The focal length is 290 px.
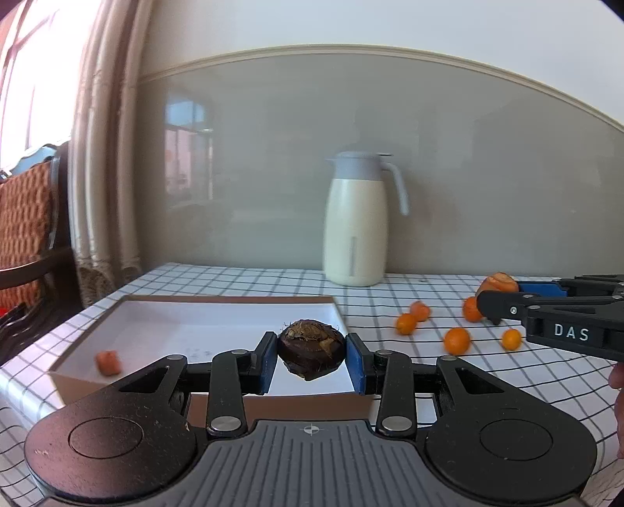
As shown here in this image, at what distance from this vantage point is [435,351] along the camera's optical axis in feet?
1.220

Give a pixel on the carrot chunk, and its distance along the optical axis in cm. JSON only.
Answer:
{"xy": [499, 282], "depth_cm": 19.4}

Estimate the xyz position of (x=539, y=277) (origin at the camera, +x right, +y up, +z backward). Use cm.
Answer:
(66.6, -2.1, -66.4)

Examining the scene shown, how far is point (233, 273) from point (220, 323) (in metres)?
0.262

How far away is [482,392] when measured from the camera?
0.075m

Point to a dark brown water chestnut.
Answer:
(311, 348)

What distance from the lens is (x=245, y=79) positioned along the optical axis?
62.0 centimetres

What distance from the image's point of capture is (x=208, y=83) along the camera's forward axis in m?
0.628

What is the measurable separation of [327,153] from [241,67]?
1.111ft

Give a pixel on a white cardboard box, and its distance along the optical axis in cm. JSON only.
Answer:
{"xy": [187, 327], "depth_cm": 40.8}

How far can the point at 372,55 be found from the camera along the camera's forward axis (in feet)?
1.882

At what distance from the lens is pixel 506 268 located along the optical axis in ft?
2.243

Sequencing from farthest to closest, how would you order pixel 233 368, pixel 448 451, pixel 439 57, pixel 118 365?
pixel 439 57, pixel 118 365, pixel 233 368, pixel 448 451

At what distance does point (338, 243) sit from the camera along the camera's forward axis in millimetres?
594

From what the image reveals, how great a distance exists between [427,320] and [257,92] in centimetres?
64.9

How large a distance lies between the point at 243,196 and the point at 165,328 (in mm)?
411

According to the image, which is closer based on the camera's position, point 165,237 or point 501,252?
point 501,252

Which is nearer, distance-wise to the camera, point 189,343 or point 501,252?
point 189,343

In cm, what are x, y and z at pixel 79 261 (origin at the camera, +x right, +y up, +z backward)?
(-64.7, 2.4, -62.3)

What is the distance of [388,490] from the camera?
41mm
